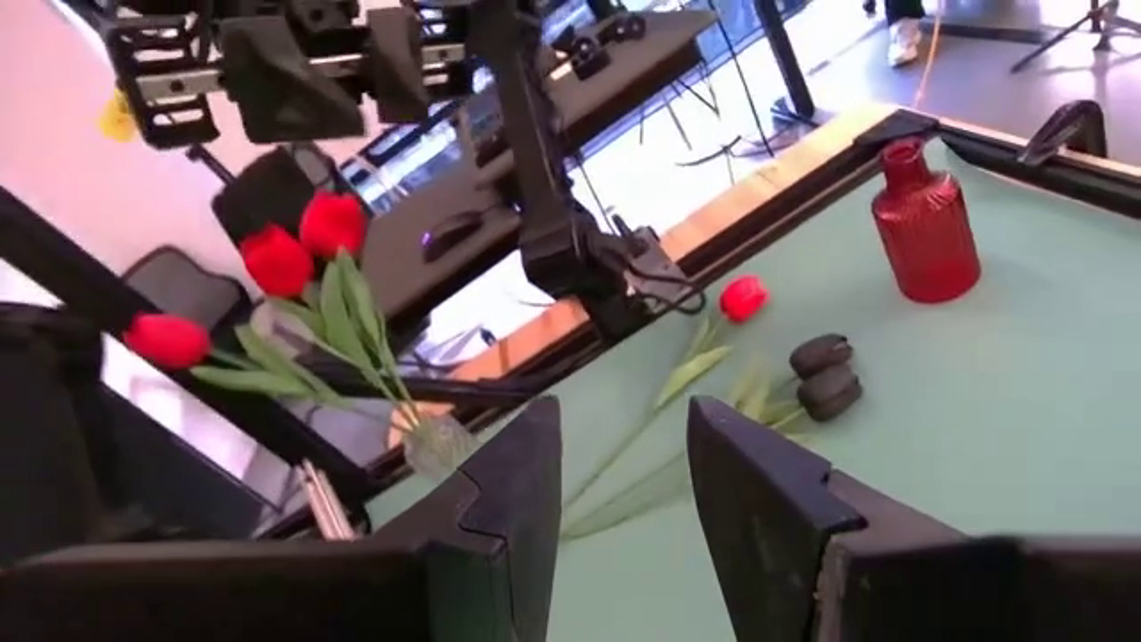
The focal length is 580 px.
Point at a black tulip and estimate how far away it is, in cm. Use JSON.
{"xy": [829, 391], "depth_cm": 42.1}
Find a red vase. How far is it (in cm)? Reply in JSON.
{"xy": [917, 205], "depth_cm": 41.1}
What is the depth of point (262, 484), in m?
2.991
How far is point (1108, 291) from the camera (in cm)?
38.6
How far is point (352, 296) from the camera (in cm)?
42.3
